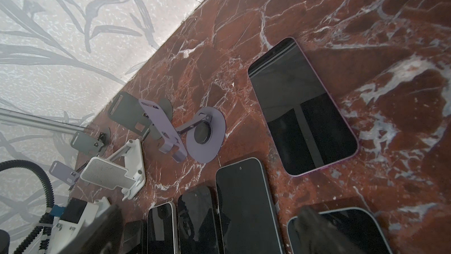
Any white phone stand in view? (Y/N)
Y

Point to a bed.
I don't see any bed in this image.

